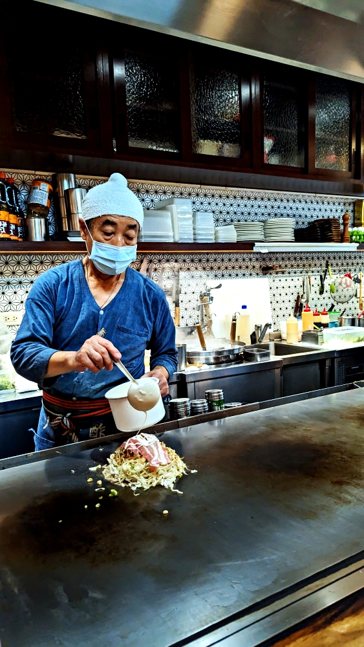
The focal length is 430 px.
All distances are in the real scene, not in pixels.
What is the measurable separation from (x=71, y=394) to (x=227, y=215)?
2.76 m

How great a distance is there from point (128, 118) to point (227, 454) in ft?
7.88

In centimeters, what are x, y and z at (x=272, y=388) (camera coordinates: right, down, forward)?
(71, 51, 335)

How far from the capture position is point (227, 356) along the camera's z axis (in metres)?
3.25

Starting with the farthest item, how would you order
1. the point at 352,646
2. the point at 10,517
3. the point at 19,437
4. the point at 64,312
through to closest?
1. the point at 19,437
2. the point at 64,312
3. the point at 10,517
4. the point at 352,646

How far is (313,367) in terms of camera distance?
3562 millimetres

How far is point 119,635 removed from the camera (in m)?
0.70

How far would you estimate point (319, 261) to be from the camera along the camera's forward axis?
15.0ft

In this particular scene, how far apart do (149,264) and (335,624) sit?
2983mm

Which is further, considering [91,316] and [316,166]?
[316,166]

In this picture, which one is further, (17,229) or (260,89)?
(260,89)

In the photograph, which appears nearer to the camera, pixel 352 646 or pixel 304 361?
pixel 352 646

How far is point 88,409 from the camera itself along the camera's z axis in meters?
1.65

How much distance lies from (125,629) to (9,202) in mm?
2643

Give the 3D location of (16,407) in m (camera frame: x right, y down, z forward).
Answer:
(-0.93, 0.47, 2.40)

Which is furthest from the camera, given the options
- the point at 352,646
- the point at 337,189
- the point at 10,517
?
the point at 337,189

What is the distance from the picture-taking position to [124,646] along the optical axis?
2.22 ft

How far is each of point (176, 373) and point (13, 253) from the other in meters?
1.36

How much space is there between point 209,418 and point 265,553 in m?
0.91

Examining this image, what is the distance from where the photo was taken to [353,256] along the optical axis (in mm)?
4801

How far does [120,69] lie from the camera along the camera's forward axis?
278 cm

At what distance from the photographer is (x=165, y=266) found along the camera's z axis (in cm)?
360

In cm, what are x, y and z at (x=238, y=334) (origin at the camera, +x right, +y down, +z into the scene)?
(49, 10, 373)
